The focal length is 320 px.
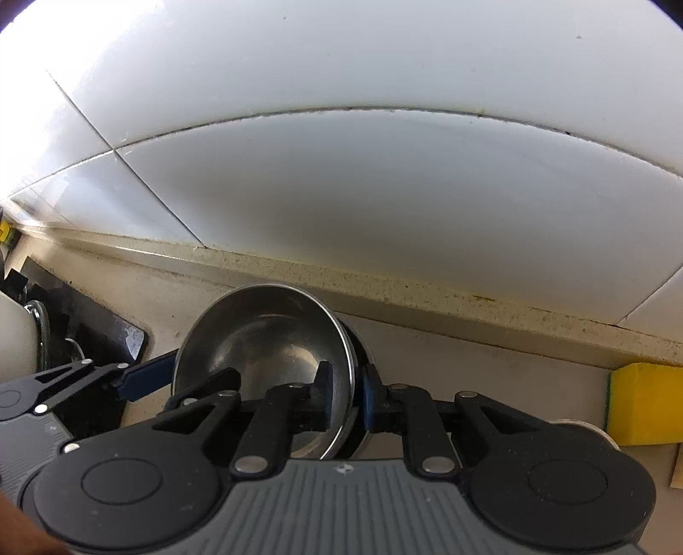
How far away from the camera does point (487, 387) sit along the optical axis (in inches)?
7.78

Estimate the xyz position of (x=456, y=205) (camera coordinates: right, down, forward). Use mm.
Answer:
(48, -40, 131)

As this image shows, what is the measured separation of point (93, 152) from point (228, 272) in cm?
15.7

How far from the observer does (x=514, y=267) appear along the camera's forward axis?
0.156 m

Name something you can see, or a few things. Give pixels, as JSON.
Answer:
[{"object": "yellow sponge", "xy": [645, 401]}]

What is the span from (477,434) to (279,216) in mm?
160

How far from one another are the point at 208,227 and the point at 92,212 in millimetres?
207

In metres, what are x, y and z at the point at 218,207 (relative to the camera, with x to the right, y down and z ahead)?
(-0.087, -0.060, 0.196)

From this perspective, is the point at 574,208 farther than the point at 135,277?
No

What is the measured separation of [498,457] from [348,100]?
0.384ft

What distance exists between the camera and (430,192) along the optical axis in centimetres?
13.0

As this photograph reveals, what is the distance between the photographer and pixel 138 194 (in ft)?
0.687

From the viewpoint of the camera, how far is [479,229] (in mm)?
140

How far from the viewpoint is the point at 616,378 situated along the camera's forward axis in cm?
16.7

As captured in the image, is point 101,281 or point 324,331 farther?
point 101,281

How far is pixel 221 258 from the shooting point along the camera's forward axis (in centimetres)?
25.5

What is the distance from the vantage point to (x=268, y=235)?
0.211m

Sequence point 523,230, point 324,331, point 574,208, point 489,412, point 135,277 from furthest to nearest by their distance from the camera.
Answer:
point 135,277 → point 324,331 → point 523,230 → point 574,208 → point 489,412
